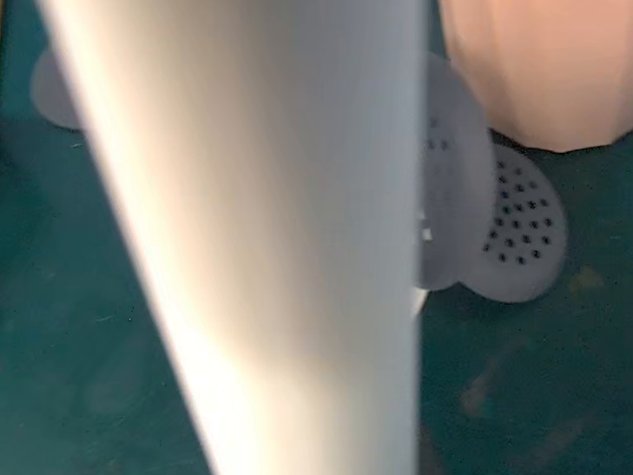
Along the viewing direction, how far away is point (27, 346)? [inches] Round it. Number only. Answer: 16
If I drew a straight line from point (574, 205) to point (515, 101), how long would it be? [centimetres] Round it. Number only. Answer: 9
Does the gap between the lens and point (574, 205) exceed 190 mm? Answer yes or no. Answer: Yes
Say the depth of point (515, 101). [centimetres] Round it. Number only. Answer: 38
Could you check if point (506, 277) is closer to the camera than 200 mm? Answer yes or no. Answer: No
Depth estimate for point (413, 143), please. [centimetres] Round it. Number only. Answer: 5
